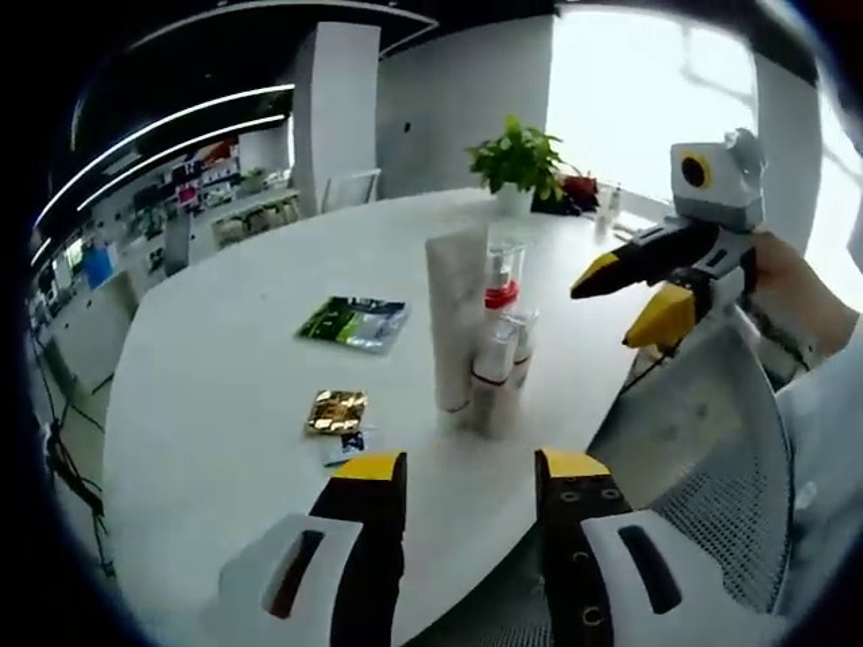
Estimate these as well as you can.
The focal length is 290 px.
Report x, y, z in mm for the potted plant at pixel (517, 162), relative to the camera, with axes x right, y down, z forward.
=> (200, -577, 843)
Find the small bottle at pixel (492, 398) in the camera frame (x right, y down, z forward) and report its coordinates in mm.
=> (28, 54, 224)
